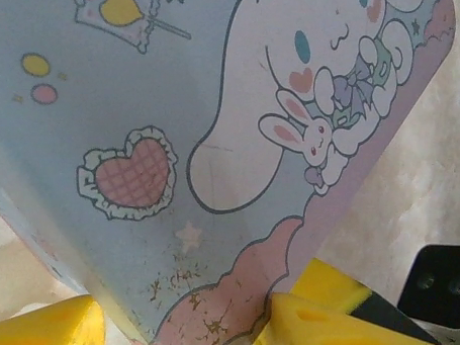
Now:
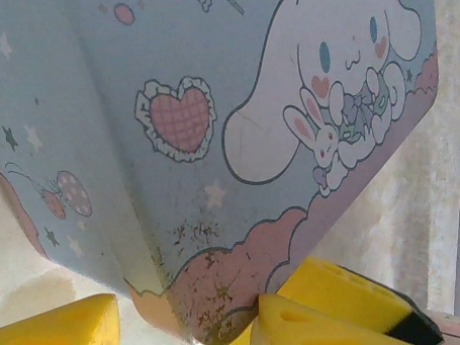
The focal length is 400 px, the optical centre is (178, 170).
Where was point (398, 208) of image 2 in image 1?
[433, 196]
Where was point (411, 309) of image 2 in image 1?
moved
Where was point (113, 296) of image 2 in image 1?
on the gripper
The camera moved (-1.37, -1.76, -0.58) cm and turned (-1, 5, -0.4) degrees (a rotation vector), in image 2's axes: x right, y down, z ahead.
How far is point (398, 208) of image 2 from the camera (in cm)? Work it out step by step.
In image 1: (433, 196)
Lens distortion: small
Without the rotation = (433, 196) rotated by (1, -5, 0.4) degrees = (386, 189)
Shift in y = 189 − 208 = -19 px
Pixels from centre = 189 − 170 = 19 px
Depth = (focal length × move down − pixels from centre × move ahead) / shift = (400 × (-1.76) − 19 × (-0.58)) / (-19) = (-704 − (-11.02)) / (-19) = -692.98 / (-19) = 36.5 cm
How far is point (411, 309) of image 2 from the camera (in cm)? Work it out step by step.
In image 1: it moved, so can't triangulate
Estimated depth ≈ 17.1 cm
